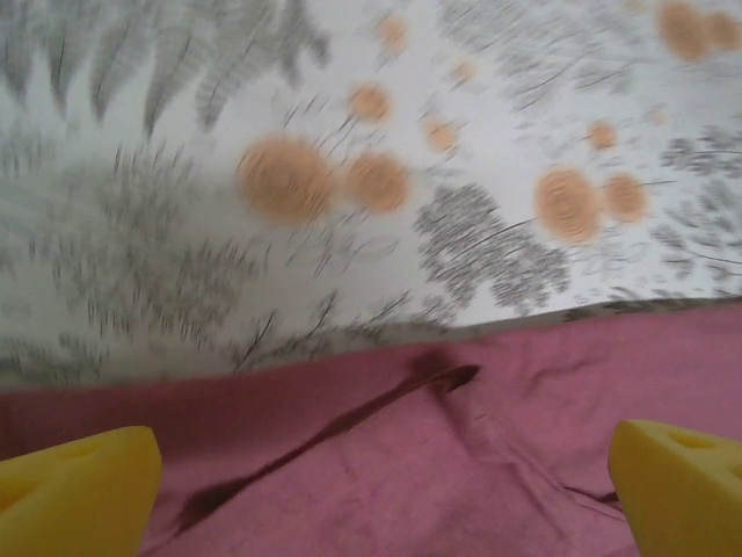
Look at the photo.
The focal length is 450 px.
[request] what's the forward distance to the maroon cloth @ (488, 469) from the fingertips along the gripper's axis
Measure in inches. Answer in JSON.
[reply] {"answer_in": 2.3}
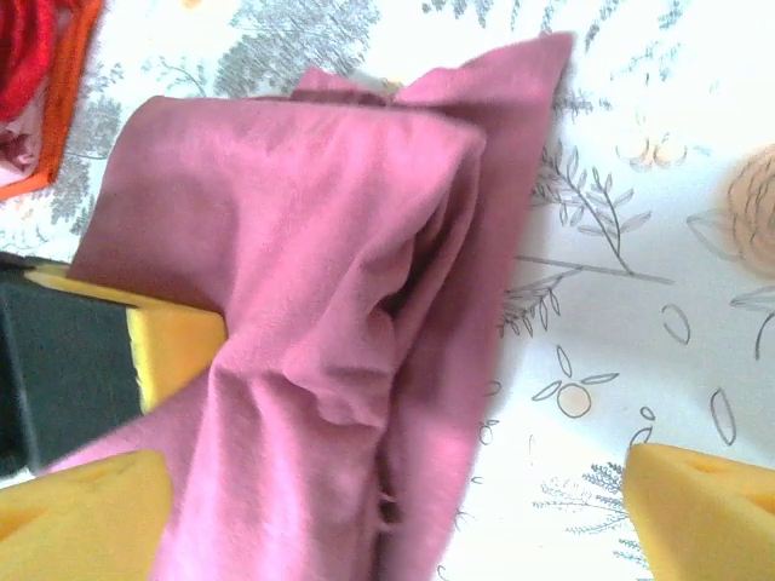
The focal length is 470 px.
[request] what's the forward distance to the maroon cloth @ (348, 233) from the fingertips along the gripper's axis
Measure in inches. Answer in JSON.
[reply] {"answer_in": 2.7}
